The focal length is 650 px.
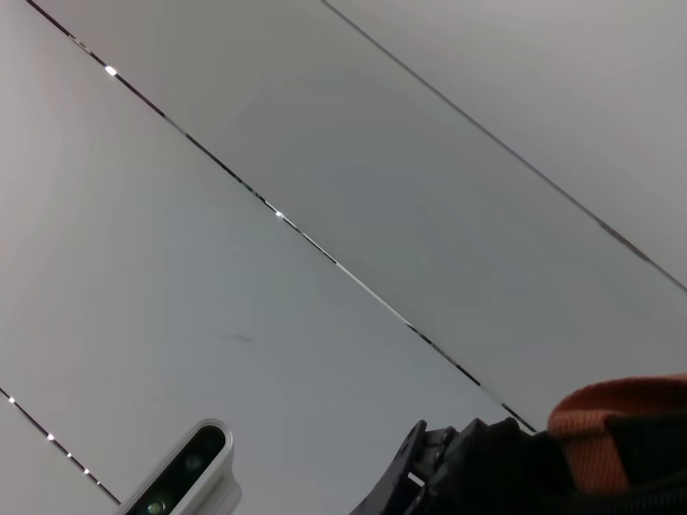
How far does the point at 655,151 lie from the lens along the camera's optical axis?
0.467 metres

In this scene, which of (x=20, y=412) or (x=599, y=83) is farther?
(x=20, y=412)

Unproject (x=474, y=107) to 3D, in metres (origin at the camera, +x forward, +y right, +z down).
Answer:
(0.547, 0.104, -0.127)

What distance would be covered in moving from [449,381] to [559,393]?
16.2 centimetres

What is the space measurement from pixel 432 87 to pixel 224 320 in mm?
451

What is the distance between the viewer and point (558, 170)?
53.5 cm

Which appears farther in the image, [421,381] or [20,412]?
[421,381]

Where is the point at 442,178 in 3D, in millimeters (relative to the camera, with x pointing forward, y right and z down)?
(639, 91, -79)

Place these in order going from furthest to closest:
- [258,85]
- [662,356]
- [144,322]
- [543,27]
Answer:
[144,322], [258,85], [662,356], [543,27]

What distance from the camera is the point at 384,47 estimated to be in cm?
56.5

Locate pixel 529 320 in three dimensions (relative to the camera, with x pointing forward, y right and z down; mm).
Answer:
(713, 196, 67)

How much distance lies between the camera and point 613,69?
0.443 m

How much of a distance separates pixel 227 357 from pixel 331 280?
178mm

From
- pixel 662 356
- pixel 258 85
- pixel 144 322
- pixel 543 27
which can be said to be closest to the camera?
pixel 543 27

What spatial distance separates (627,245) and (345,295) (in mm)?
440

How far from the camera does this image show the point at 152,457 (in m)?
0.795

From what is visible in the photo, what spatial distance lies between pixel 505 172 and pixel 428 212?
0.428ft

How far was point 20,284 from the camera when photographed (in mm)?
839

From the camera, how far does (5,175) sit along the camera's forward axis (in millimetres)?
884

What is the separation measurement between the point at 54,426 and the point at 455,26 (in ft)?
2.123

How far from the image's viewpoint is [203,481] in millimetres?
314

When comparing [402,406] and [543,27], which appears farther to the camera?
[402,406]

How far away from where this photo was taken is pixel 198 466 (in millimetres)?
319
